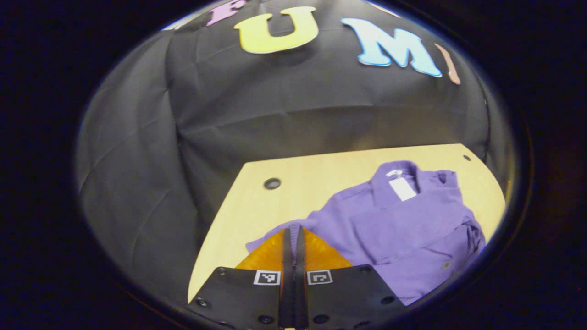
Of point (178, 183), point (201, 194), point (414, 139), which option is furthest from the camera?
point (201, 194)

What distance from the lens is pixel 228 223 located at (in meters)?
0.357

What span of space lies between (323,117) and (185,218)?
1.008 m

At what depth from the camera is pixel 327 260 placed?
79 millimetres

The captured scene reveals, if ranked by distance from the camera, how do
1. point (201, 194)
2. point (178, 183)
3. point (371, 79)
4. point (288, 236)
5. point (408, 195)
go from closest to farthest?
1. point (288, 236)
2. point (408, 195)
3. point (371, 79)
4. point (178, 183)
5. point (201, 194)

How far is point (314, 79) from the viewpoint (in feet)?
1.315

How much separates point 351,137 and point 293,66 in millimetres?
377

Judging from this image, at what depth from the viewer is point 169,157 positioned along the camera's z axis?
26.29 inches

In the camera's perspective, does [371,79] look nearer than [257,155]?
Yes

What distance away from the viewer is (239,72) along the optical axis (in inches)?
17.09

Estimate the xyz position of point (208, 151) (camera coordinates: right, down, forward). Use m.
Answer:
(-0.449, -0.100, 0.688)

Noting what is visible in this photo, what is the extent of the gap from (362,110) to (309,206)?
1.392 feet

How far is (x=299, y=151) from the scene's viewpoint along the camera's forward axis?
607 millimetres

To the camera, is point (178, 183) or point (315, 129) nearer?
point (315, 129)

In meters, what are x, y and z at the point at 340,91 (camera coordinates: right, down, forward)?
(0.164, -0.300, 0.422)

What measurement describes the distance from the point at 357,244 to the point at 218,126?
71.7 cm

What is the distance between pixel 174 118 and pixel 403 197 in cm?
105.0

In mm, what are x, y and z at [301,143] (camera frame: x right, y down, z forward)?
(35, -113, 581)

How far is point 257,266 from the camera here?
0.072 metres

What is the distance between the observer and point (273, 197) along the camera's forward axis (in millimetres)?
399

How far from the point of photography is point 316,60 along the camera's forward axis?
349mm

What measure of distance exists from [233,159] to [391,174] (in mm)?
692

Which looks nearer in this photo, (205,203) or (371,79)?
(371,79)
